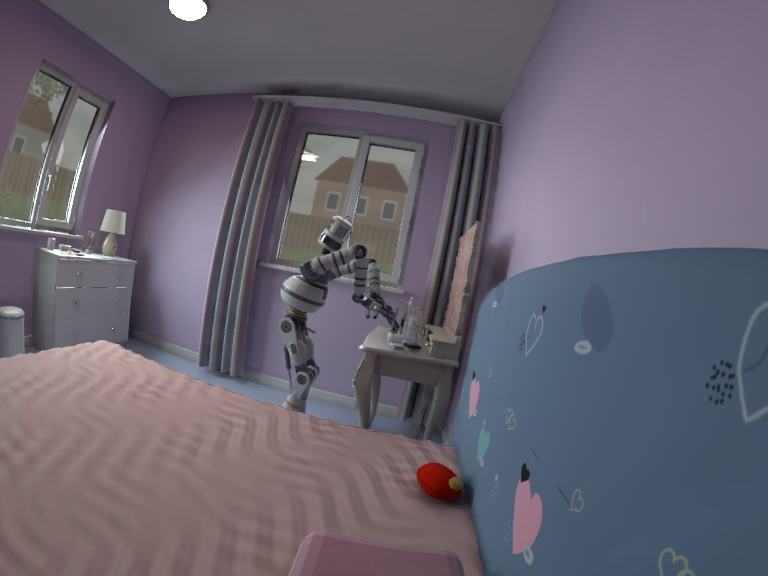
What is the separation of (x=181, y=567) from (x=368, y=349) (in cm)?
123.4

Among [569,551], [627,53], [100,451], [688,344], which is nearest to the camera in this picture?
[688,344]

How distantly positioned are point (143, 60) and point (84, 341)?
2474mm

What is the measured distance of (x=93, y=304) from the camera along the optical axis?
204.6cm

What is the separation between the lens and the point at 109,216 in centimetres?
227.5

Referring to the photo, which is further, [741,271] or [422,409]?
[422,409]

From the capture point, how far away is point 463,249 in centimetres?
200.4

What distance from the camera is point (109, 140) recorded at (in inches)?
85.60

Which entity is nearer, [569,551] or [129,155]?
[569,551]

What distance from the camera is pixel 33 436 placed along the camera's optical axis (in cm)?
54.9

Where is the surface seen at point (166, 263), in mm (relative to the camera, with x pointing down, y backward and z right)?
(-234, -2775, -2078)

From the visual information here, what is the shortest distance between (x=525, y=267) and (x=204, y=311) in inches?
94.47

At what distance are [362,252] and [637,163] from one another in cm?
141.5

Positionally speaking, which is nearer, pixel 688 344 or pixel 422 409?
pixel 688 344

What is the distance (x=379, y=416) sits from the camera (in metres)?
2.587

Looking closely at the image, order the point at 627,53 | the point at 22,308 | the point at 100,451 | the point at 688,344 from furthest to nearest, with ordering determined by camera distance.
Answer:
the point at 22,308, the point at 100,451, the point at 627,53, the point at 688,344

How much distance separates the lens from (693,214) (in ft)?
1.373

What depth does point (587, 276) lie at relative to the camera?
57.5cm

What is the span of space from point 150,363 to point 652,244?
2.039 metres

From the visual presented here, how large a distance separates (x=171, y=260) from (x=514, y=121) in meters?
3.112

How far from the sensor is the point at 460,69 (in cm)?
194.7

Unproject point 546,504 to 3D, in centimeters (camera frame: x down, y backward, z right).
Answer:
(39.9, -48.6, 29.9)

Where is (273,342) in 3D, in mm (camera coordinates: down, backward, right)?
(452, -2689, -917)
